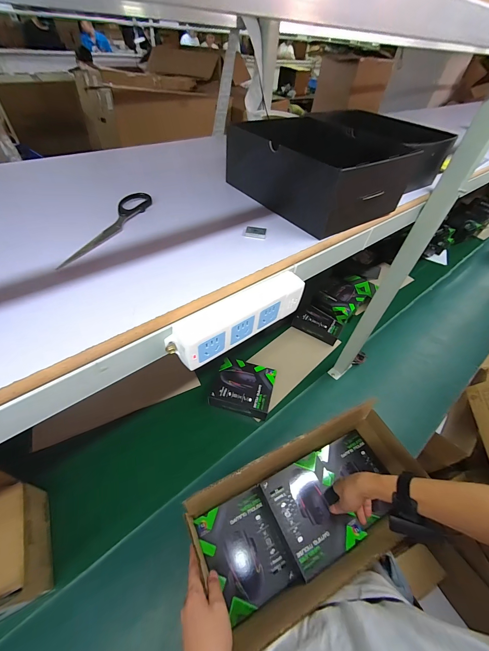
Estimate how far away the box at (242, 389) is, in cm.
86.1
